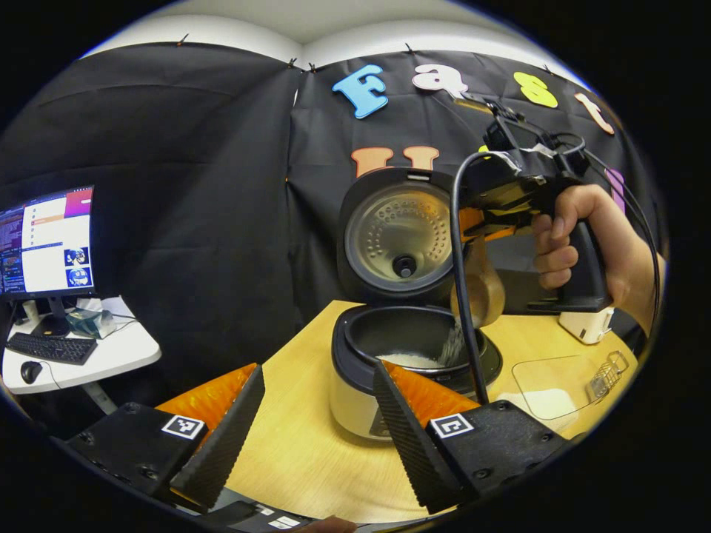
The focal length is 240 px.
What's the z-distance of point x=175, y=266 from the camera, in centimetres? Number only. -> 60.7
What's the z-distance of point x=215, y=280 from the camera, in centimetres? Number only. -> 72.0
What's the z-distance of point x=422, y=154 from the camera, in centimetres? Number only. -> 69.8
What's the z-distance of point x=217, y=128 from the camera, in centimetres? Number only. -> 59.8
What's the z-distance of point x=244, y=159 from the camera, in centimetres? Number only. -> 71.8
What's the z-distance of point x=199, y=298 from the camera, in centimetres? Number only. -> 68.3
